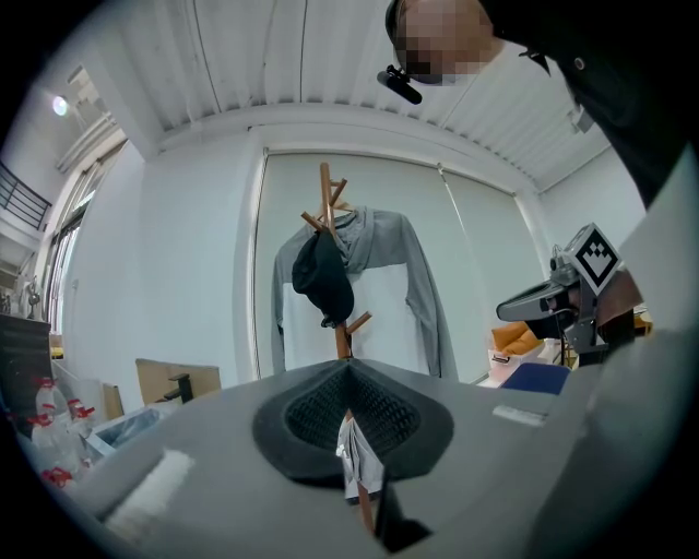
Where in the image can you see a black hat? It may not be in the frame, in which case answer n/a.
(322, 277)
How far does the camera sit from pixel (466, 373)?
40.5 in
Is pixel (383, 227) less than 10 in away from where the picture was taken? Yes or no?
No
